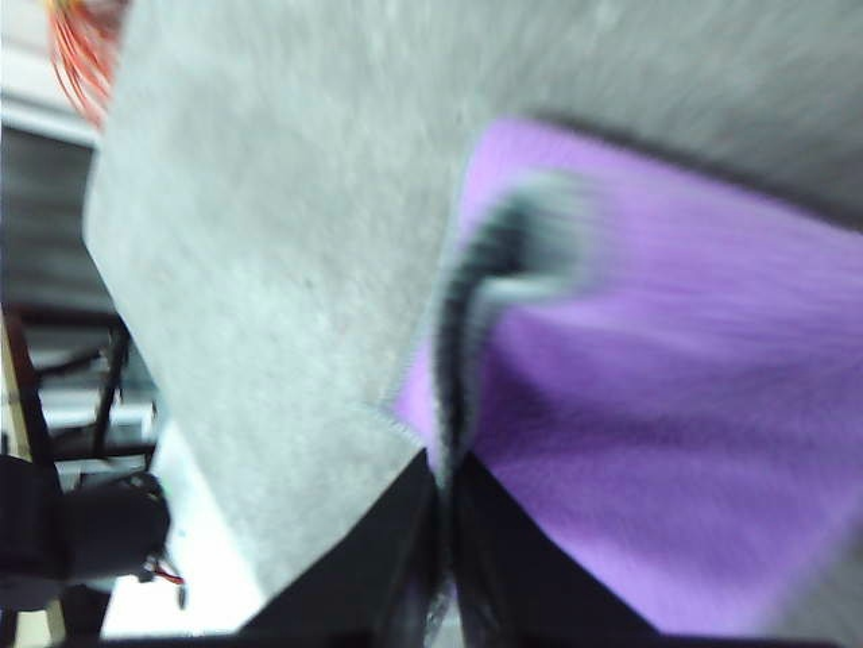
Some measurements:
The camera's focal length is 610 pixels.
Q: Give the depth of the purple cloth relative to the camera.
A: around 15.2 cm
